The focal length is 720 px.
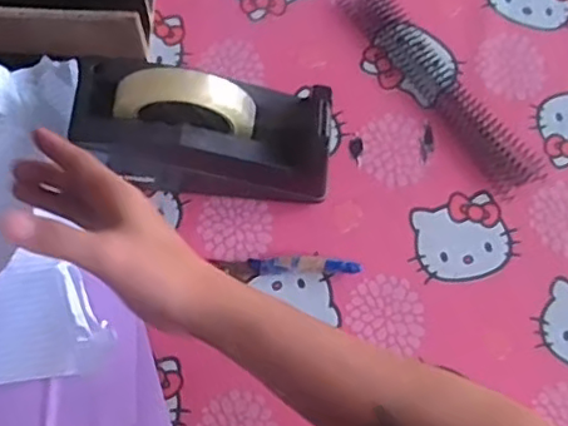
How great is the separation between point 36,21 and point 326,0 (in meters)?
0.27

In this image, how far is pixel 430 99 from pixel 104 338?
1.168 feet

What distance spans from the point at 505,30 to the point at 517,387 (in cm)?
33.0

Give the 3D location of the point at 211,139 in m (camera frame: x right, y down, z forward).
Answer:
(-0.056, -0.056, 0.545)

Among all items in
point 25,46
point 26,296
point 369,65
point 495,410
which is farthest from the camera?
point 369,65

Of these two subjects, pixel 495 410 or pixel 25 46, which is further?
pixel 25 46

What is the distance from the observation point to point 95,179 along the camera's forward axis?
1.401ft

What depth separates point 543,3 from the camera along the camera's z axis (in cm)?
70.5

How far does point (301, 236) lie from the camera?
61.1cm

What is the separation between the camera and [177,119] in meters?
0.55

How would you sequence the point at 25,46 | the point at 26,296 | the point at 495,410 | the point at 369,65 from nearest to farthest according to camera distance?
the point at 495,410 → the point at 26,296 → the point at 25,46 → the point at 369,65

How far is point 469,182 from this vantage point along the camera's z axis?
2.083 feet

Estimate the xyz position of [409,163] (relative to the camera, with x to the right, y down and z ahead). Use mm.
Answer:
(111, -44, 641)

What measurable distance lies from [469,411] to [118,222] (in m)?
0.22

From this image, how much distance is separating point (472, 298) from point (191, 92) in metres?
0.29

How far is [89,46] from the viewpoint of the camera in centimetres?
62.1

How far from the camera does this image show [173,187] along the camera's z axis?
62.6 cm

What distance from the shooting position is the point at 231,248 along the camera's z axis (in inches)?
23.90

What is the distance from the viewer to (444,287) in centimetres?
60.5

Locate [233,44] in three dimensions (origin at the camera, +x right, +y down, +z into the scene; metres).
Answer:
(-0.048, -0.159, 0.674)

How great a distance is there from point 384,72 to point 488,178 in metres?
0.14

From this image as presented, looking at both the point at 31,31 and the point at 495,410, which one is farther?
the point at 31,31

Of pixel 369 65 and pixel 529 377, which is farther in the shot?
pixel 369 65
